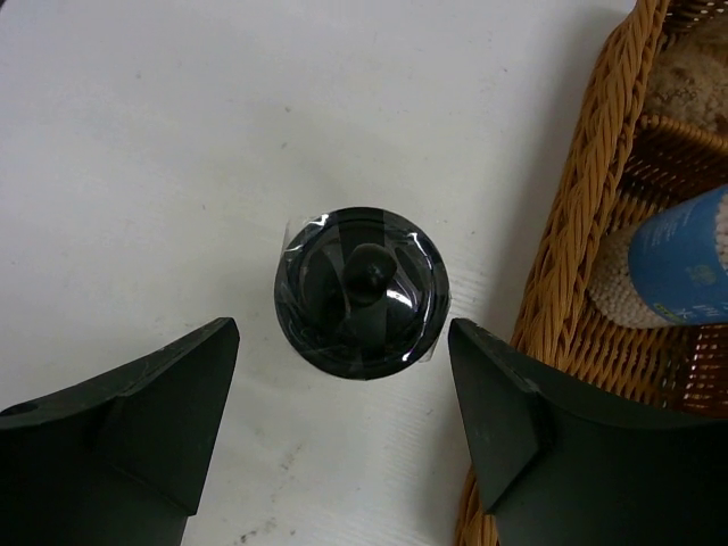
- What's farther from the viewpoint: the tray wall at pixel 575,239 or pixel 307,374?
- pixel 307,374
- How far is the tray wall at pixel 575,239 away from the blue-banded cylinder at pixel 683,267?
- 4.5 centimetres
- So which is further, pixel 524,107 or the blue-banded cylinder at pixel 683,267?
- pixel 524,107
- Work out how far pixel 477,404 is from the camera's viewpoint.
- 11.7 centimetres
